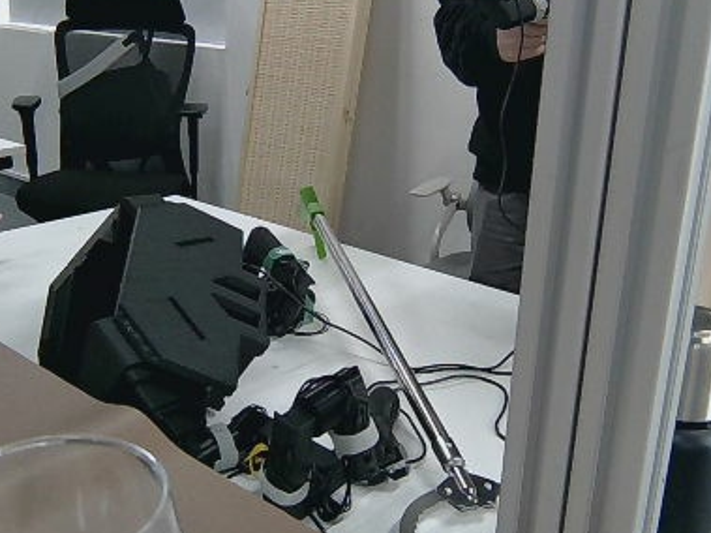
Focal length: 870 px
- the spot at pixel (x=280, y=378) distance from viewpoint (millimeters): 977
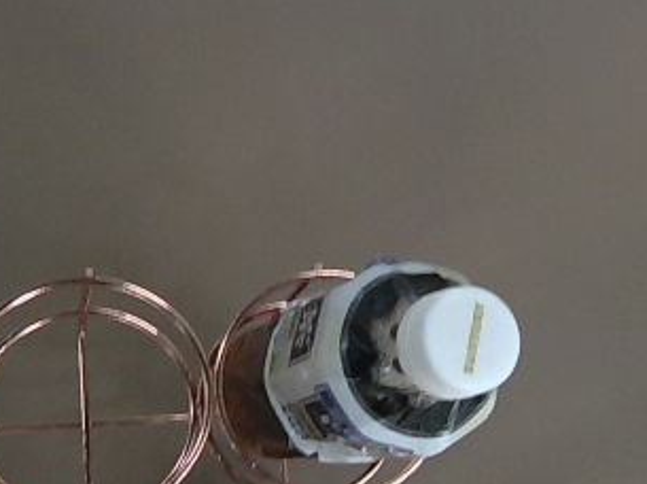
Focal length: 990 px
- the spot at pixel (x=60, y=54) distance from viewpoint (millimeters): 535
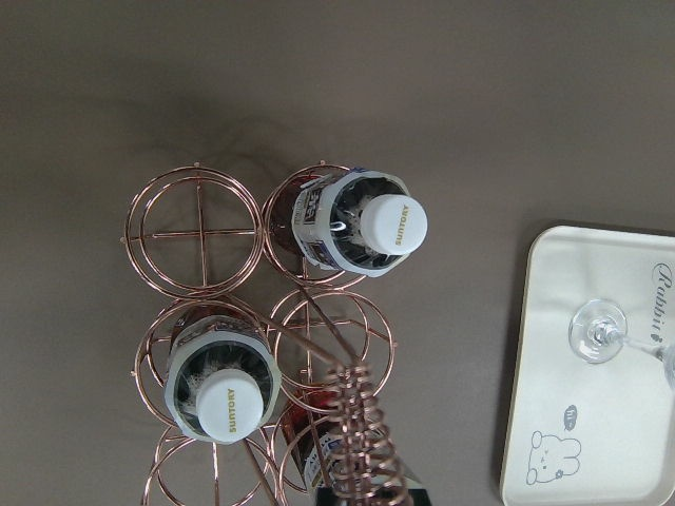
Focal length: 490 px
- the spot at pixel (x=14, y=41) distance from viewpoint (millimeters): 392
